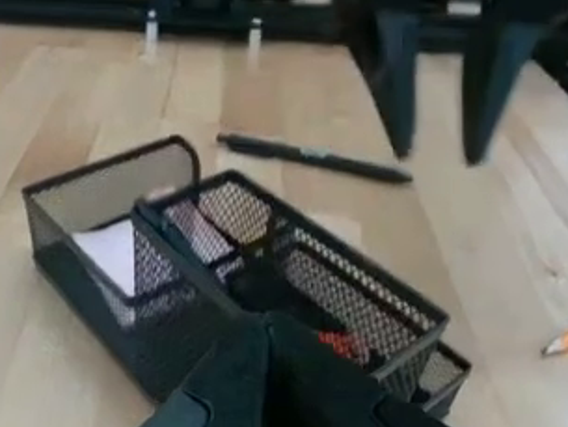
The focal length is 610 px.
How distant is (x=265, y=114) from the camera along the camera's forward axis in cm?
51.7

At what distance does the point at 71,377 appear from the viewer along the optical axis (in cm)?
27.2

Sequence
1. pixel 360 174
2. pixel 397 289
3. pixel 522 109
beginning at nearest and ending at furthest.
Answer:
pixel 397 289
pixel 360 174
pixel 522 109

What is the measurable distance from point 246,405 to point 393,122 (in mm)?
214

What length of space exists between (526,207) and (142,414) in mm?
310

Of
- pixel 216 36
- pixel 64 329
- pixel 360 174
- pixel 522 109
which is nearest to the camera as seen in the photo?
pixel 64 329

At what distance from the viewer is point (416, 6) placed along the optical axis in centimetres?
26.4

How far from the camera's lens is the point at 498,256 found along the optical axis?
15.69 inches

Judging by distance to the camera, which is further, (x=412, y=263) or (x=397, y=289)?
(x=412, y=263)

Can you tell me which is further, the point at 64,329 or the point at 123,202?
the point at 123,202

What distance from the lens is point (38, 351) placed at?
280 mm

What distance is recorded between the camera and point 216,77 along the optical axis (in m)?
0.57

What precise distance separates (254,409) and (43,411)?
0.730 feet

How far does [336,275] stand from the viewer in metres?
0.23

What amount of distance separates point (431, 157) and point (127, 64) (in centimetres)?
29.3

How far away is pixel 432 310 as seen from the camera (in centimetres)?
20.1

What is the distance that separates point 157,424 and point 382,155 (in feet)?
1.43

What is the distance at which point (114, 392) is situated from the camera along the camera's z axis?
10.59 inches

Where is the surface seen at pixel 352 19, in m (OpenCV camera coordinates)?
(0.030, -0.086, 0.281)

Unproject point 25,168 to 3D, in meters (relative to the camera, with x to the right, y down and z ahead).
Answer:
(-0.182, -0.032, 0.405)

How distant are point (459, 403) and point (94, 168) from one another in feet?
0.74

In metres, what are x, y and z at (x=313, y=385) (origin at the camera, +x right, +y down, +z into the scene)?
(0.004, 0.022, 0.077)
